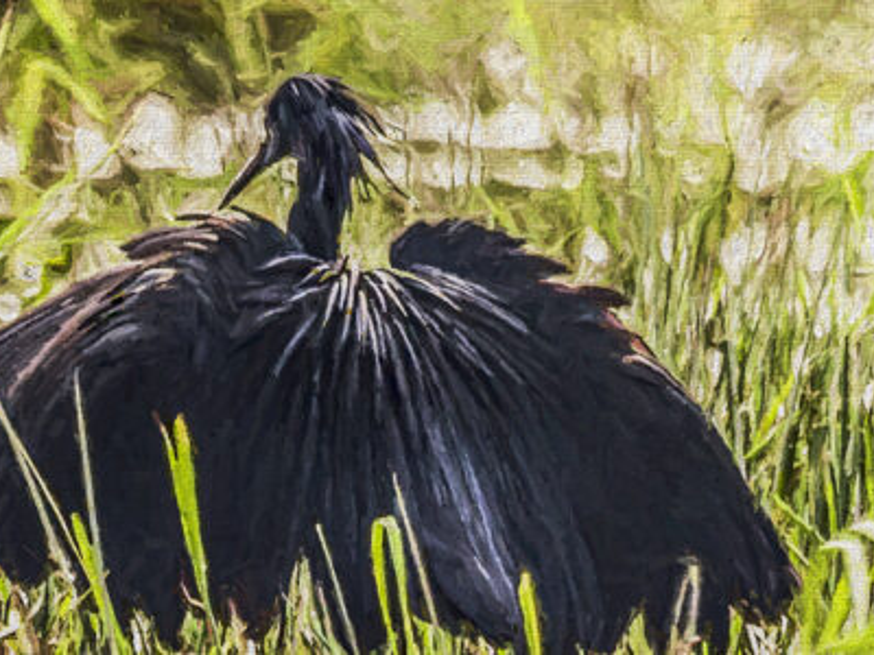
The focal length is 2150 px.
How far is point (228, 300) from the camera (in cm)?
144.9
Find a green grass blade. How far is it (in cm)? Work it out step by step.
Pixel: (189, 505)
Opposite edges: (175, 418), (208, 625)
Apparent size = sqrt((208 - 175)^2 + (625 - 418)^2) = 210 px
Real size: about 12.0 cm
Distance = focal length * real size / apparent size = 2150 * 12.0 / 210 = 122.9 cm
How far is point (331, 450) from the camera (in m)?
1.40
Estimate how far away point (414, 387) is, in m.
1.40
